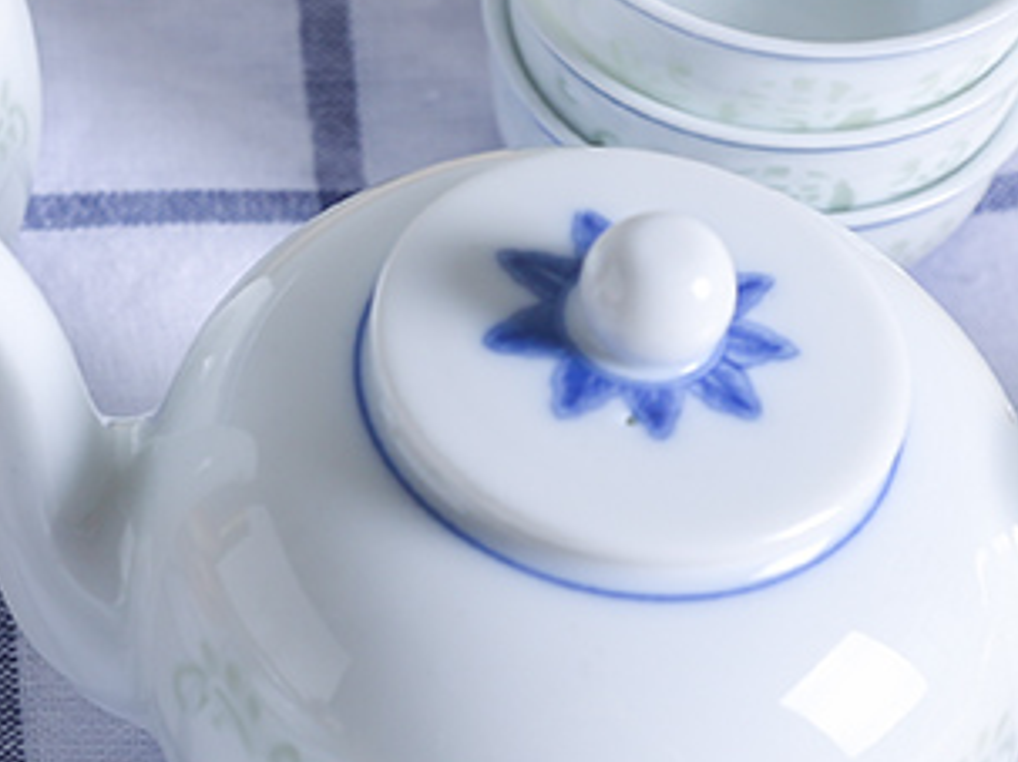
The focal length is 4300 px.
Seen from the camera, the point at (962, 135) lies at a depth of 49.9 cm.
Straight-line distance, the teapot lid at (636, 370) to the teapot body at (562, 699): 3.2 cm.
The estimated depth of the teapot body at (562, 699) from the camera is 41.3 cm.
Comparing how far the point at (851, 75) and the teapot lid at (636, 370) are from the camera, the nearer is the teapot lid at (636, 370).
The point at (700, 119) is at a depth of 49.4 cm.
The camera depth at the point at (888, 693) is 41.7 cm.
A straight line from the point at (851, 75) to the point at (700, 119) would be 1.9 cm long.
